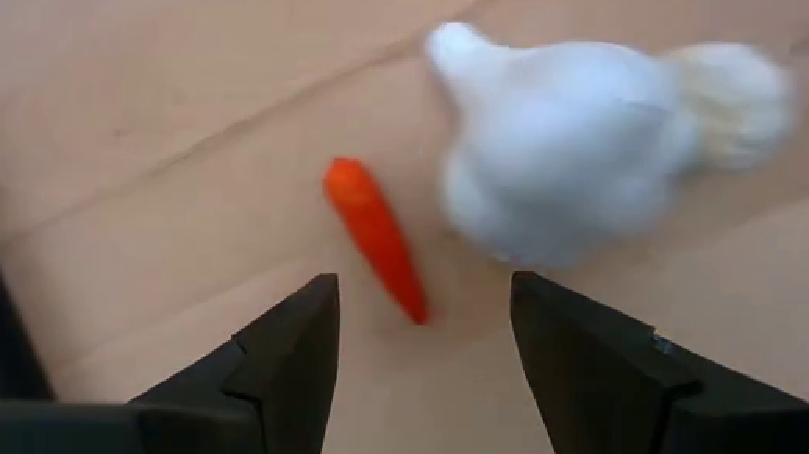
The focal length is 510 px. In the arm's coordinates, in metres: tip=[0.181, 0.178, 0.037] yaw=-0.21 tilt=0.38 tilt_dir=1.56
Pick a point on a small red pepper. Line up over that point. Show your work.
Small red pepper: at (375, 236)
Where the gripper would land: (421, 282)
Offset right in the image: about -0.013 m
Offset up in the image: about 0.014 m
Image right, in the arm's axes = (cos(yaw), sin(yaw)) = (cos(-0.21), sin(-0.21)) = (0.978, -0.208)
Image up, in the arm's axes = (-sin(yaw), cos(yaw)) = (0.208, 0.978)
Move = offset right * image right + offset up * image up = -0.013 * (0.978, -0.208) + 0.014 * (0.208, 0.978) = (-0.010, 0.016) m
Target = tip + move = (0.181, 0.178) + (-0.010, 0.016) = (0.171, 0.194) m
Length of the move = sqrt((-0.010)^2 + 0.016^2) = 0.019 m
Lined up before the move (within 0.02 m)? 0.019 < 0.02, so yes
